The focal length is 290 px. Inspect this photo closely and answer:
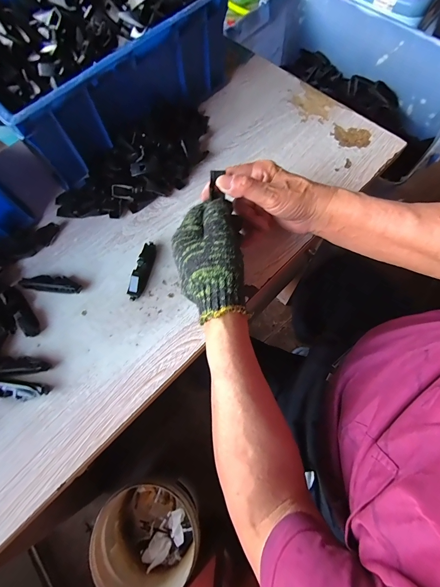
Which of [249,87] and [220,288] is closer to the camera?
[220,288]

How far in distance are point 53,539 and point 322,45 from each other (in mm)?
1645

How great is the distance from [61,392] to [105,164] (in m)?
0.314

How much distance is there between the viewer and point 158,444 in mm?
1158

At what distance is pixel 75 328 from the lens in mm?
365

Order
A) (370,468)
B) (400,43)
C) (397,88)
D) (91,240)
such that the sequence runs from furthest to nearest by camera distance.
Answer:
(397,88) → (400,43) → (91,240) → (370,468)

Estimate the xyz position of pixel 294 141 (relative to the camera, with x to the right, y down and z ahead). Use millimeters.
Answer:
(116, -238, 452)

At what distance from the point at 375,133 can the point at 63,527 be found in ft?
4.653

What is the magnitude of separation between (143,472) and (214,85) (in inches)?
47.52

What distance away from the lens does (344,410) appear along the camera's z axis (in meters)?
0.332

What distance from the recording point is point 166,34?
14.38 inches

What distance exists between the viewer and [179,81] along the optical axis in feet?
1.368

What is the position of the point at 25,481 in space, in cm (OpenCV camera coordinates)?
(-21.0, 20.3, 31.1)

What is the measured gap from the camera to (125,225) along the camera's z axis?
412mm

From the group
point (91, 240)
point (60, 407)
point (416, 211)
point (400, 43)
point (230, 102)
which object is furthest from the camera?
point (400, 43)

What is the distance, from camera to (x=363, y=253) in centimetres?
35.1

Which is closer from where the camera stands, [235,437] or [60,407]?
[235,437]

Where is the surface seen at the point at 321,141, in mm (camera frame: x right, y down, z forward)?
(159, -236, 448)

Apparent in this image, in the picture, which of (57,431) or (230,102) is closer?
(57,431)

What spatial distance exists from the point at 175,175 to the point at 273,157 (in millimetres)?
154

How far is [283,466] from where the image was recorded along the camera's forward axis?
285mm

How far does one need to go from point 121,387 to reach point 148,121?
0.364 meters

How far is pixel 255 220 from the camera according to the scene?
358 millimetres
